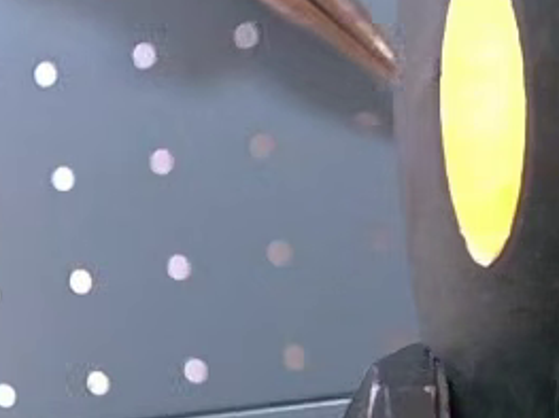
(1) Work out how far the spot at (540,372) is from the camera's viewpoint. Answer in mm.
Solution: 85 mm
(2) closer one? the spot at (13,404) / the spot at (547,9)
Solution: The spot at (547,9)
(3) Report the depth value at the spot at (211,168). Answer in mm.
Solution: 221 mm
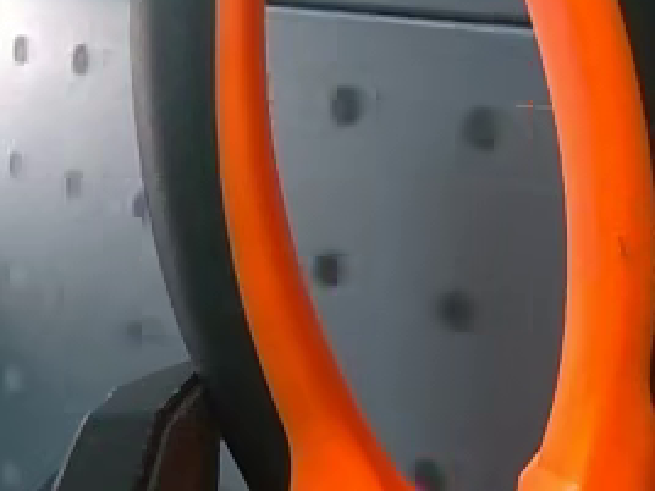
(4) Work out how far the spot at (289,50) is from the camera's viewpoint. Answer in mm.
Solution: 148 mm
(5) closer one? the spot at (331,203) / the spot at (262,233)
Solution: The spot at (262,233)
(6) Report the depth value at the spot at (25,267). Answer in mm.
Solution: 209 mm
